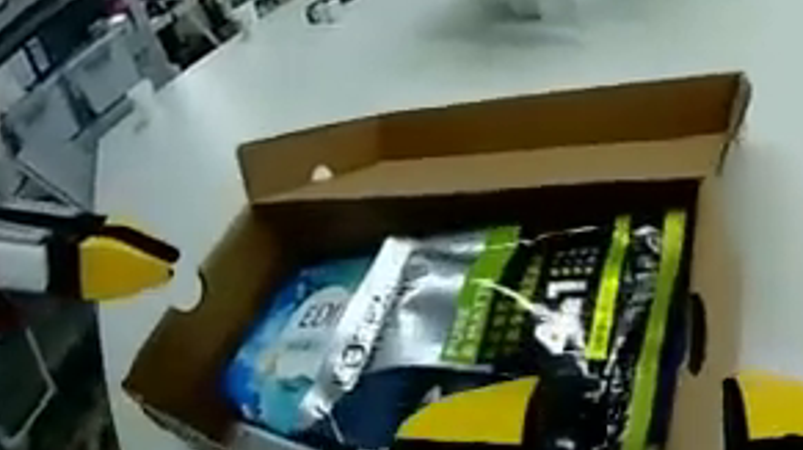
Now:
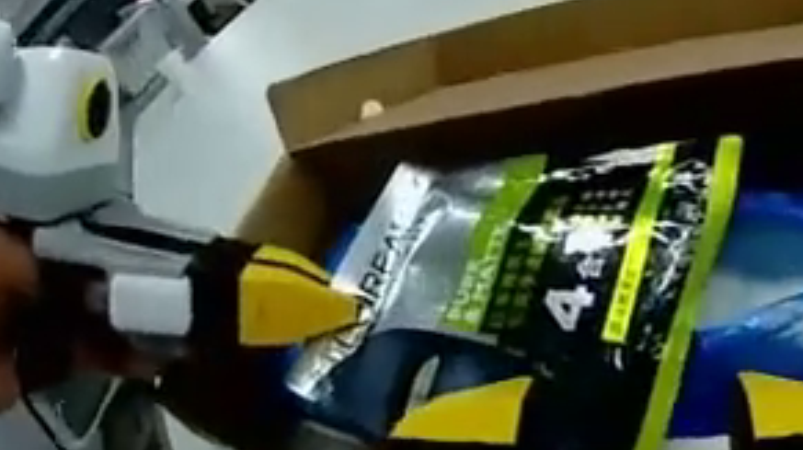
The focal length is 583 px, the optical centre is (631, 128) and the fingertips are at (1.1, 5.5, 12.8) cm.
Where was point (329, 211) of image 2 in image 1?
[282, 262]
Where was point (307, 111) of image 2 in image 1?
[269, 170]
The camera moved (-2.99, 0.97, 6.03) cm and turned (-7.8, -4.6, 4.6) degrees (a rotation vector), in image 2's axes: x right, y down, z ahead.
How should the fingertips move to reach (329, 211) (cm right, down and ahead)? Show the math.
Match in image 1: (282, 262)
Lens distortion: too large to triangulate
Estimated depth ~ 28.7 cm
Right of the camera ~ -16.5 cm
Down from the camera ~ 4.5 cm
From the fingertips = (right, down, depth) - fingertips = (-16.5, 4.5, 28.7) - (1.1, 5.5, 12.8) = (-17.6, -1.0, 15.9) cm
If I closed now, would that point be between the fingertips? no
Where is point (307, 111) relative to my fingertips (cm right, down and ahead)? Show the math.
Match in image 1: (269, 170)
Lens distortion: too large to triangulate
Estimated depth ~ 29.2 cm
Right of the camera ~ -18.2 cm
Down from the camera ~ -0.9 cm
From the fingertips = (right, down, depth) - fingertips = (-18.2, -0.9, 29.2) - (1.1, 5.5, 12.8) = (-19.3, -6.4, 16.4) cm
If I closed now, would that point be between the fingertips? no
